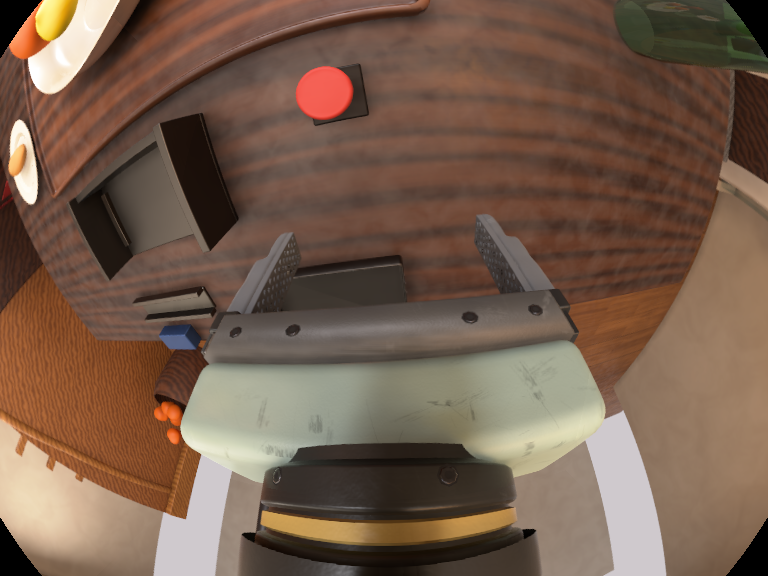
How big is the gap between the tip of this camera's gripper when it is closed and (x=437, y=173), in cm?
22.3

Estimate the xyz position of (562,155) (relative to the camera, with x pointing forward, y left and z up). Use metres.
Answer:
(0.301, -0.261, 0.194)

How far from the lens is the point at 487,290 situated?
1.522 ft

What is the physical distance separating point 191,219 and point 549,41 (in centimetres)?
51.6

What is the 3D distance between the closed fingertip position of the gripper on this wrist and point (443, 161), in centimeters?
22.5

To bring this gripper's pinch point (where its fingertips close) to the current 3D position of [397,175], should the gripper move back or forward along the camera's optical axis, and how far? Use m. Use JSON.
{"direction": "forward", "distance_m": 0.176}

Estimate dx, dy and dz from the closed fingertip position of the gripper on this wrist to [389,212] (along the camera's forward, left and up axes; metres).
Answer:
(0.211, -0.007, 0.075)

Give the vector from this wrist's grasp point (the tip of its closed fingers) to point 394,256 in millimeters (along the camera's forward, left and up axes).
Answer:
(251, -15, 17)

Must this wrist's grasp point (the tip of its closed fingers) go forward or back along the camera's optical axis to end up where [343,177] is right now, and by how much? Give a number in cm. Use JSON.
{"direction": "forward", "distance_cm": 17.7}

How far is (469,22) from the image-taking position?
198 mm

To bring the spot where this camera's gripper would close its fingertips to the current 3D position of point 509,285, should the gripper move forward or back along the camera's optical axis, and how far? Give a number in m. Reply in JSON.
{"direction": "back", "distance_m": 0.051}

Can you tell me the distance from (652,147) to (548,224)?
27.8 cm

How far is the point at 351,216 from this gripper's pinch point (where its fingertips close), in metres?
0.231

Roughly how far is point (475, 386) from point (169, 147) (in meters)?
0.358

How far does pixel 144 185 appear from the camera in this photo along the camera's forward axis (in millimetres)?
304

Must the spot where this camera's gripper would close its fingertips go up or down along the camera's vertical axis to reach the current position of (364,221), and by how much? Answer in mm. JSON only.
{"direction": "up", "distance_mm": 64}

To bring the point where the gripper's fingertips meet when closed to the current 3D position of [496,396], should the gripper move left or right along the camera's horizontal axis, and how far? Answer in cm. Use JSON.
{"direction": "right", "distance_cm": 2.4}

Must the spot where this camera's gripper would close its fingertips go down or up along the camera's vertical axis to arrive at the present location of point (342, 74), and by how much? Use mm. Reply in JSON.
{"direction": "up", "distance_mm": 165}

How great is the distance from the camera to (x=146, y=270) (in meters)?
0.428

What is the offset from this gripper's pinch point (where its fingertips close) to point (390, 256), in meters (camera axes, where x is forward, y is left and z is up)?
(0.253, -0.009, 0.017)
